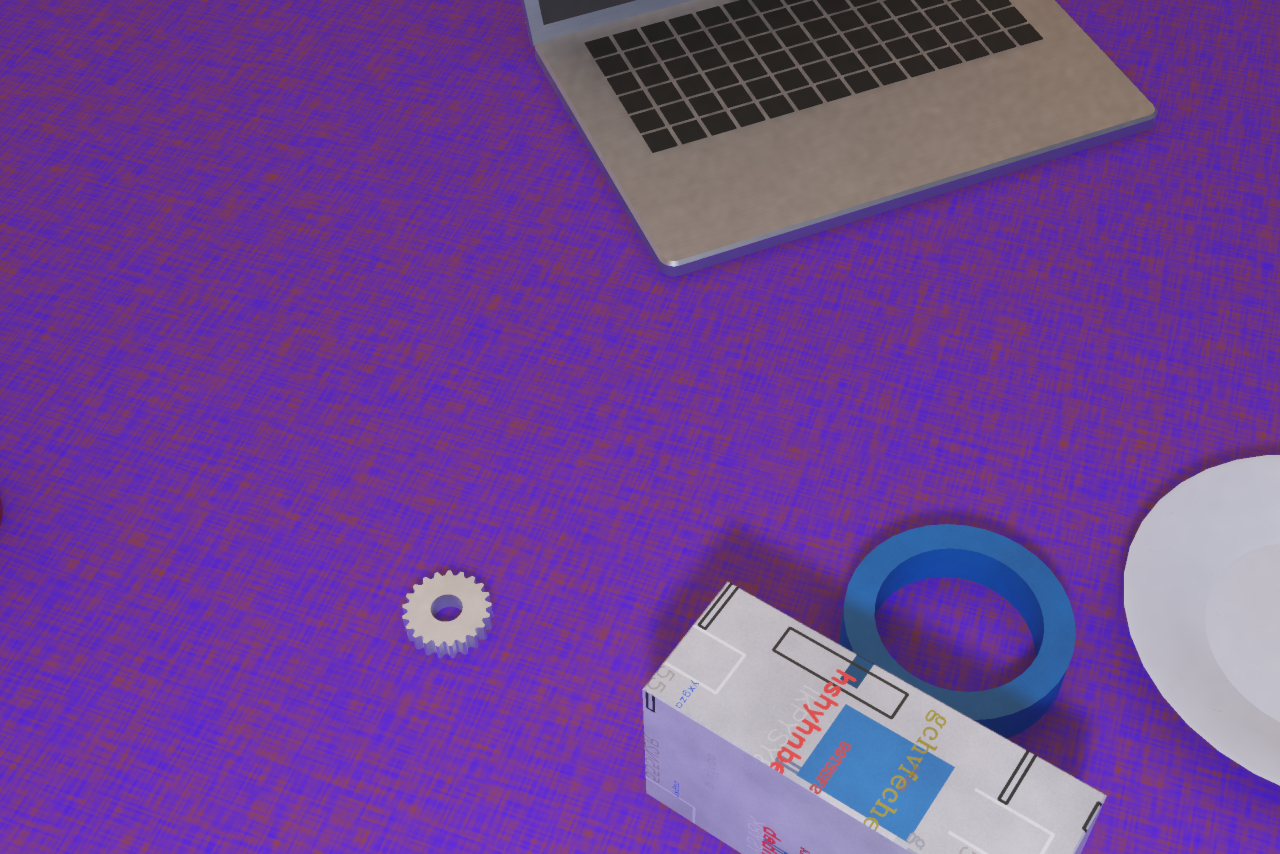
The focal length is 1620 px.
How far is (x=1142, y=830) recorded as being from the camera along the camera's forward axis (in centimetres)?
69.4

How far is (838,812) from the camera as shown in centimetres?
60.8

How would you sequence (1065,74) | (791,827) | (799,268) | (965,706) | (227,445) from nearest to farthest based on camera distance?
1. (791,827)
2. (965,706)
3. (227,445)
4. (799,268)
5. (1065,74)

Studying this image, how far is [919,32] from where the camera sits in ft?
3.338

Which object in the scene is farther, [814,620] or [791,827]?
[814,620]

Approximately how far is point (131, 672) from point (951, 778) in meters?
0.381

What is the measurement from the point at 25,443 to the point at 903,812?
1.631 ft

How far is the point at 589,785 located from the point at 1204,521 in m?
0.320

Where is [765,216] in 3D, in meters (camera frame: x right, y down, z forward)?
(0.071, -0.119, 0.917)

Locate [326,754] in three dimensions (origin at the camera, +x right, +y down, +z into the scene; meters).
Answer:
(-0.140, 0.146, 0.725)

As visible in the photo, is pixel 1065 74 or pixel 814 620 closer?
pixel 814 620

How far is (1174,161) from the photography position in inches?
37.65

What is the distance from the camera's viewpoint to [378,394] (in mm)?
856

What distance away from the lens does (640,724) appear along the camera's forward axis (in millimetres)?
731

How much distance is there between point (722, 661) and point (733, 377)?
245mm

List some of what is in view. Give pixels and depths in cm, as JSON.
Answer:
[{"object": "gear", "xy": [455, 629], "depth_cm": 75.2}]

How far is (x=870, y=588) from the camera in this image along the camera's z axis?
0.745m

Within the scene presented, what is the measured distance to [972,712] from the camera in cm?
70.5
